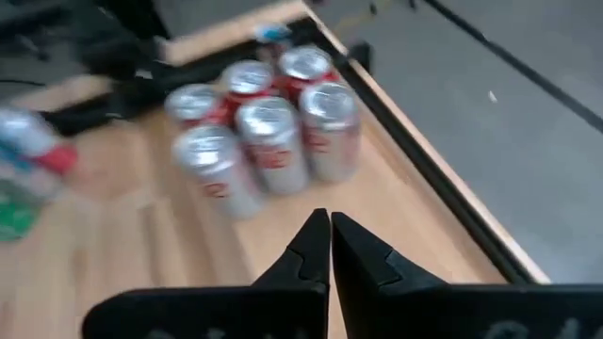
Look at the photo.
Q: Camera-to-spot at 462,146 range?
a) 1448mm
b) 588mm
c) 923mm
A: a
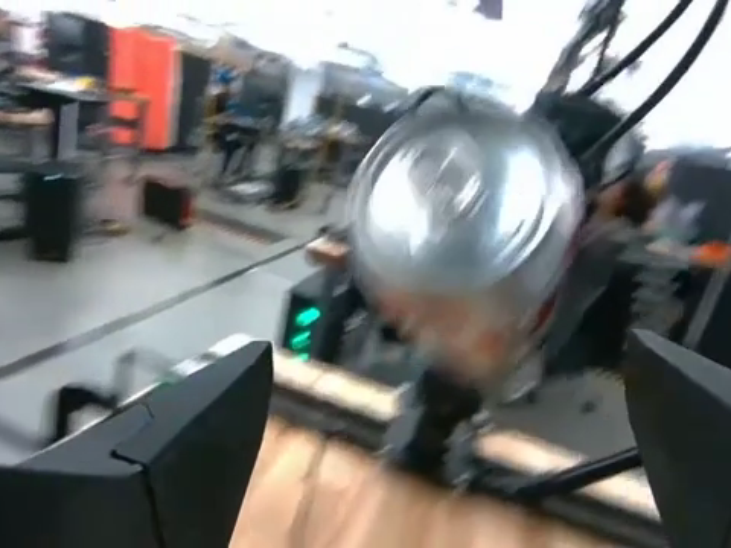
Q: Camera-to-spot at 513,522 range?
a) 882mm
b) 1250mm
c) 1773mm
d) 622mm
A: d
